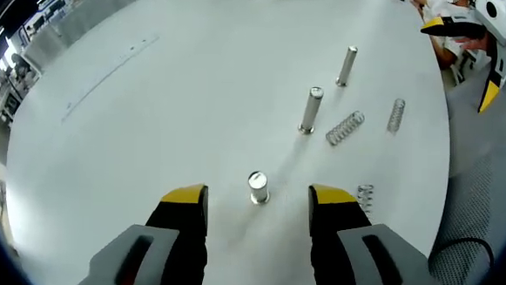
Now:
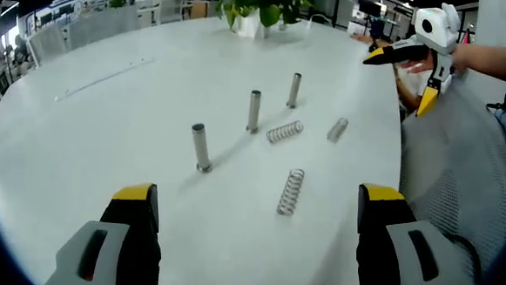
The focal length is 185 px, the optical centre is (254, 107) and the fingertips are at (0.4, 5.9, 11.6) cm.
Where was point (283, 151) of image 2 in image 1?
[345, 153]
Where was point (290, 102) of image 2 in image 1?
[341, 80]
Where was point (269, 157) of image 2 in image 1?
[333, 165]
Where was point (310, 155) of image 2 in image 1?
[375, 157]
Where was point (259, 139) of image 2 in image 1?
[318, 143]
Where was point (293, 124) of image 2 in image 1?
[351, 116]
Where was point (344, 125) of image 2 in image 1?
[401, 108]
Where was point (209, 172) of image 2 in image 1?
[267, 202]
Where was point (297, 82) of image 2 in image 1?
[350, 60]
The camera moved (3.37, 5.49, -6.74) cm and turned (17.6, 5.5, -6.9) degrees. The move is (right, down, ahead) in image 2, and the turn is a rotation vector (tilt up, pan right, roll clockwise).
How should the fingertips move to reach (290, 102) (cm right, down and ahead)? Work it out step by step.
Match in image 1: (341, 80)
Lens distortion: small
Without the rotation = (341, 80) rotated by (-17.6, -5.5, 6.9) degrees = (320, 147)
Parallax in y = 147 − 102 = 45 px
Pixels from centre = 147 − 107 = 40 px
Depth = (focal length × move down − pixels from centre × move ahead) / parallax = (185 × 5.49 − 40 × (-6.74)) / 45 = (1015.65 − (-269.6)) / 45 = 1285.25 / 45 = 28.6 cm
Right of the camera = (x − centre x) × depth / focal length = (290 − 254) × 28.6 / 185 = 5.6 cm
Down from the camera = (y − centre y) × depth / focal length = (102 − 107) × 28.6 / 185 = -0.8 cm
From the fingertips = (right, down, depth) − fingertips = (5.6, -0.8, 28.6) − (0.4, 5.9, 11.6) = (5.2, -6.7, 17.0) cm
Would closing now pinch that exact spot? no
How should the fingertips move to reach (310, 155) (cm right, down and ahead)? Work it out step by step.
Match in image 1: (375, 157)
Lens distortion: too large to triangulate
Depth ≈ 21.5 cm
Right of the camera ≈ 6.9 cm
Down from the camera ≈ 6.0 cm
From the fingertips = (right, down, depth) − fingertips = (6.9, 6.0, 21.5) − (0.4, 5.9, 11.6) = (6.5, 0.1, 9.9) cm
Would closing now pinch that exact spot? no
